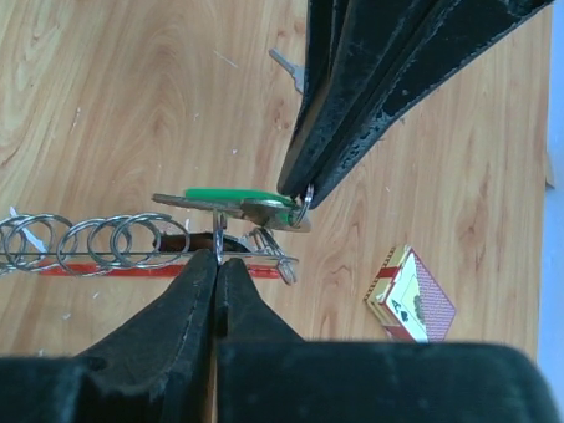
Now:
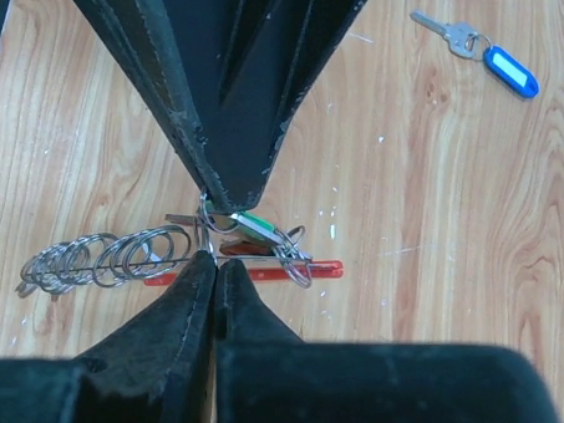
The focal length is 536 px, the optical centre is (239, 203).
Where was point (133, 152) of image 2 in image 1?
[14, 125]
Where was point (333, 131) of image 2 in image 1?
[197, 137]
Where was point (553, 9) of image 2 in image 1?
hidden
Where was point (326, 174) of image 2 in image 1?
[187, 174]
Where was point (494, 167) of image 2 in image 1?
hidden
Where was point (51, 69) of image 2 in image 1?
out of view
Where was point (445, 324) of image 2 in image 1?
hidden
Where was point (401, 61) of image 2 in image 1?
[258, 89]
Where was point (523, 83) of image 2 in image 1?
hidden
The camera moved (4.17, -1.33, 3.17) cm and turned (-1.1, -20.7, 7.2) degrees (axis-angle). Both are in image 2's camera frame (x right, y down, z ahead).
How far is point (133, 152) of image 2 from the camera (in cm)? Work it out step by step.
Same point in image 1: (14, 125)
Lens distortion: small
Without the rotation = (14, 125) rotated by (1.1, 20.7, -7.2) degrees = (211, 136)
Disparity in x = 211 − 133 = 78 px
Pixels from centre = 211 − 239 = -28 px
Depth = (focal length × move right − pixels from centre × move ahead) ÷ disparity = (536 × 4.17 − (-28) × 3.17) ÷ 78 = (2235.12 − (-88.76)) ÷ 78 = 2323.88 ÷ 78 = 29.8 cm
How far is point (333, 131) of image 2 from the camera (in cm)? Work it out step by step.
Same point in image 1: (197, 137)
Lens distortion: small
Without the rotation = (197, 137) rotated by (1.1, 20.7, -7.2) degrees = (385, 117)
Disparity in x = 385 − 333 = 52 px
Pixels from centre = 385 − 239 = 146 px
Depth = (focal length × move right − pixels from centre × move ahead) ÷ disparity = (536 × 4.17 − 146 × 3.17) ÷ 52 = (2235.12 − 462.82) ÷ 52 = 1772.3 ÷ 52 = 34.1 cm
